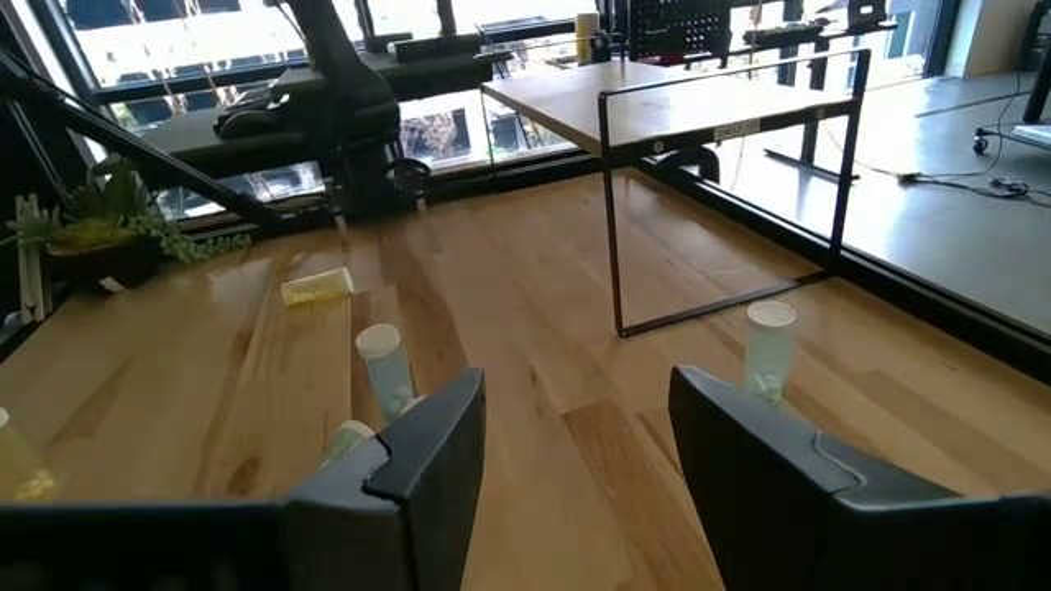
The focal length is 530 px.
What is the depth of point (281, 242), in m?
0.672
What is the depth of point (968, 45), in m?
4.258
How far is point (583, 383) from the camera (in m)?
0.368
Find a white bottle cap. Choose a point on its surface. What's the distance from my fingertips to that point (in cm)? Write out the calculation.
Where the fingertips would meet: pixel (588, 386), depth ~ 10.9 cm
White bottle cap: pixel (378, 342), depth ~ 33.2 cm
Ahead = object depth - fingertip depth = 33.2 - 10.9 = 22.3 cm
Right of the fingertips ~ -10.9 cm
Down from the fingertips ~ 1.0 cm
Total distance = sqrt(ahead**2 + right**2 + down**2) = sqrt(22.3**2 + (-10.9)**2 + 1.0**2) = 24.8 cm
